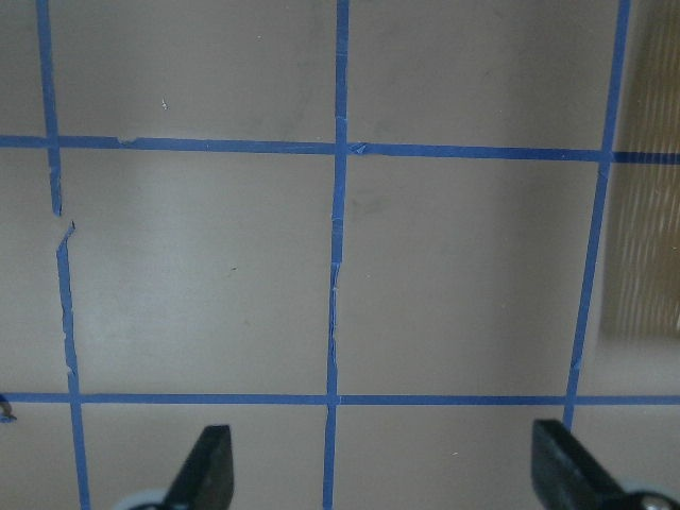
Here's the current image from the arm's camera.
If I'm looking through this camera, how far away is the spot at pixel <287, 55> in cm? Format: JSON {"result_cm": 40.8}
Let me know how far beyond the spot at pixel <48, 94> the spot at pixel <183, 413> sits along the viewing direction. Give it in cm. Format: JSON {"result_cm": 7.0}
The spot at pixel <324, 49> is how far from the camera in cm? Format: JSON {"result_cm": 40.9}
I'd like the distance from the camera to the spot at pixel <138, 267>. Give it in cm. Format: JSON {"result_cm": 44.3}
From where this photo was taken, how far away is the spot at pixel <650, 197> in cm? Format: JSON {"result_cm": 44.9}
